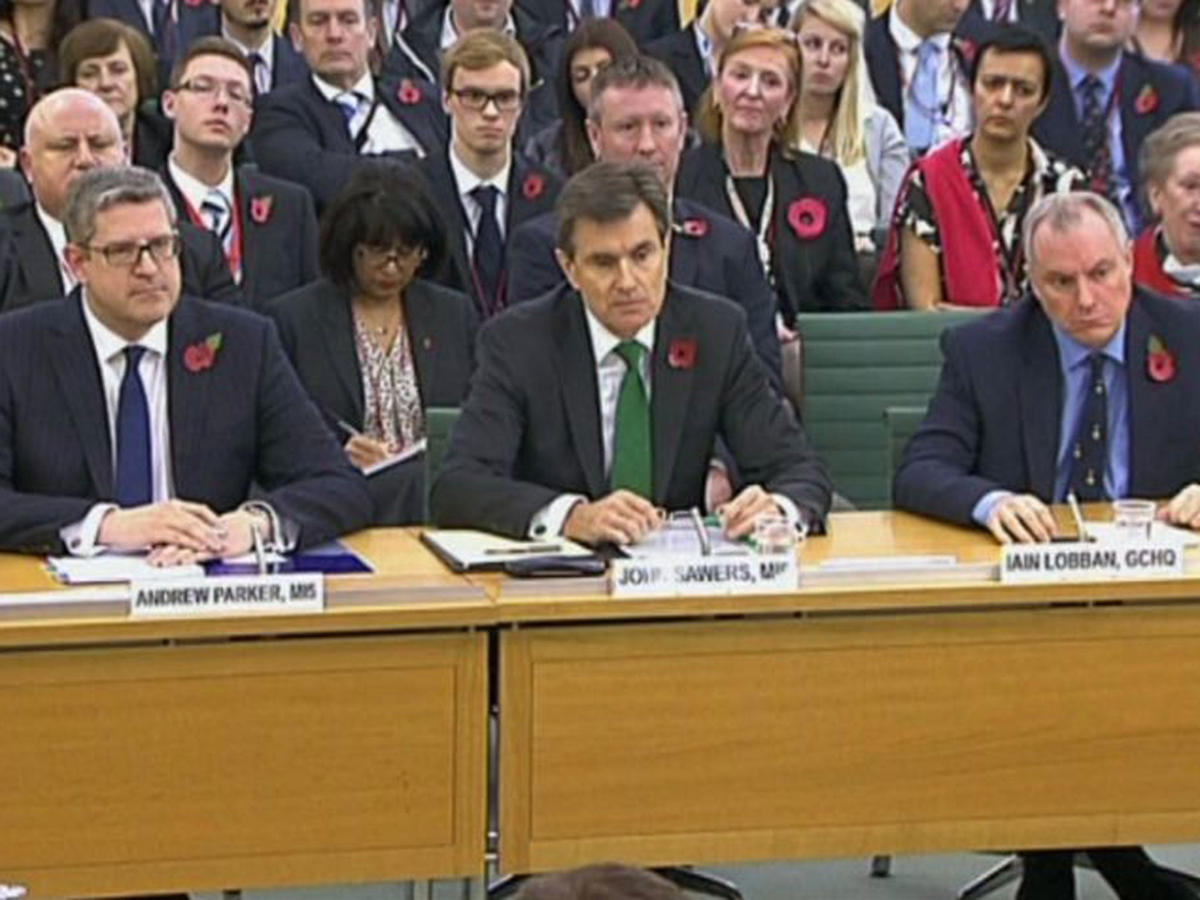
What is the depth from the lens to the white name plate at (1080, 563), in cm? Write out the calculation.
Edge pixels: (999, 565), (1183, 556)
Physical span across the view ≈ 28.9 cm
Apparent span = √((1183 − 999)² + (565 − 556)²) = 184 px
Focal length ≈ 5110 px
Depth = focal length × physical span / apparent span = 5110 × 28.9 / 184 = 802.6 cm
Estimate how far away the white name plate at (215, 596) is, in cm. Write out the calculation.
Edge pixels: (129, 599), (324, 592)
Physical span across the view ≈ 28.8 cm
Apparent span = √((324 − 129)² + (599 − 592)²) = 195 px
Depth = focal length × physical span / apparent span = 5110 × 28.8 / 195 = 754.7 cm
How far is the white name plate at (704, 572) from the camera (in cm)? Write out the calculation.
Edge pixels: (607, 579), (800, 572)
Physical span across the view ≈ 29.3 cm
Apparent span = √((800 − 607)² + (579 − 572)²) = 193 px
Depth = focal length × physical span / apparent span = 5110 × 29.3 / 193 = 775.8 cm
